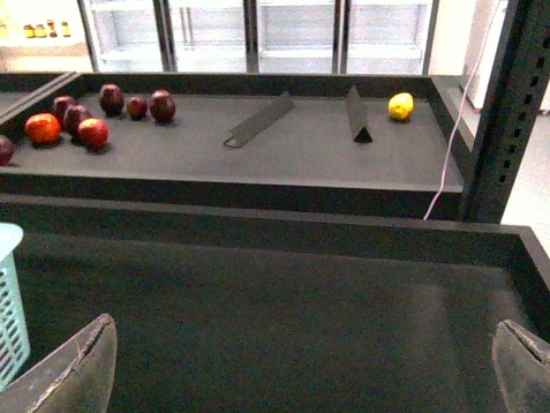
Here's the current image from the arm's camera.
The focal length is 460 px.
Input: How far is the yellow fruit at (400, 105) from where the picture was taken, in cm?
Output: About 132.7 cm
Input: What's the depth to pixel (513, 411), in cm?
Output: About 9.1 cm
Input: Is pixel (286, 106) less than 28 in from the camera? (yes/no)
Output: No
